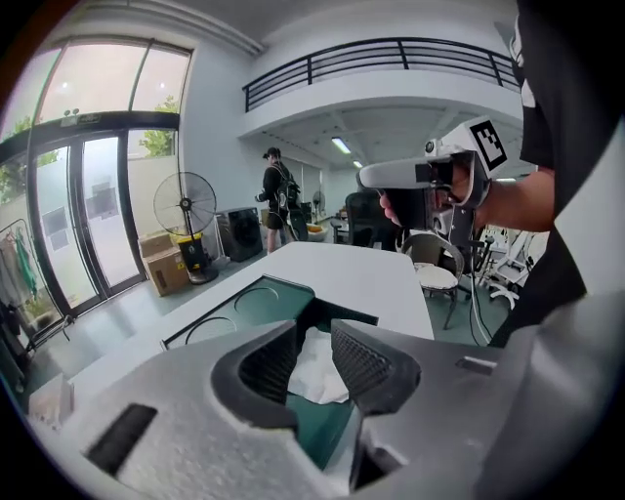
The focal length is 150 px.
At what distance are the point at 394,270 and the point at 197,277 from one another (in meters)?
2.44

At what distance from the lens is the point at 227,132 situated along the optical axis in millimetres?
2272

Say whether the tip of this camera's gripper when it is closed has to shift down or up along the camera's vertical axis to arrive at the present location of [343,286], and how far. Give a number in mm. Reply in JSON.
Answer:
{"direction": "down", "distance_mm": 61}

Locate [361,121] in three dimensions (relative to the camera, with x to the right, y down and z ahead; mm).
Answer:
(1033, -2692, 2483)

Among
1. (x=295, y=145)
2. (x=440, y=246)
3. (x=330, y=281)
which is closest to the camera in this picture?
(x=330, y=281)

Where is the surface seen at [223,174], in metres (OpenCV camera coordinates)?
(-1.786, -1.461, 2.481)

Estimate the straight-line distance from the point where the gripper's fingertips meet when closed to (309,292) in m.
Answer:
0.18

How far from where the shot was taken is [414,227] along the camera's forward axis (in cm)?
19.1

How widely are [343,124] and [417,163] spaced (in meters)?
3.35

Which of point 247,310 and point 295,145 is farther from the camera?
point 295,145

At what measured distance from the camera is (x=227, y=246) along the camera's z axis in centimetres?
228.7

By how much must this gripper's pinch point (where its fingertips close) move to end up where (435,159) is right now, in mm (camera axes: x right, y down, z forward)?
(128, -152, 12)

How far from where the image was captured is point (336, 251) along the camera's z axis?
26.39 inches

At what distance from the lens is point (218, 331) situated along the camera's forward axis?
195 mm

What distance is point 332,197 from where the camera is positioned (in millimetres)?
6689

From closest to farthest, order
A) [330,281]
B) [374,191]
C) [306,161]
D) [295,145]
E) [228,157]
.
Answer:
[330,281] → [374,191] → [228,157] → [295,145] → [306,161]

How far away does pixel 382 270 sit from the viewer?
481 mm

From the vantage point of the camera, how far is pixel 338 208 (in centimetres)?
703.6

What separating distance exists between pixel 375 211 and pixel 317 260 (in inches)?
25.66

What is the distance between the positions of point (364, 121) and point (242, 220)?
10.440ft

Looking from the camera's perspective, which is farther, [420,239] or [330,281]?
[420,239]

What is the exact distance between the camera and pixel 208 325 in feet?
0.66

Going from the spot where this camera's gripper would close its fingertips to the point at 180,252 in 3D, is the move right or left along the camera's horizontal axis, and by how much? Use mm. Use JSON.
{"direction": "left", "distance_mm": 1811}

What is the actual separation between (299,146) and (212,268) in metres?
4.46

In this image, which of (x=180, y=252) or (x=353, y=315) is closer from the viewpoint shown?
(x=353, y=315)

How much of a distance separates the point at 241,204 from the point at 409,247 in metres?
3.23

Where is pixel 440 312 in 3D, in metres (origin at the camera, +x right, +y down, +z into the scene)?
(1.268, 0.649, 1.121)
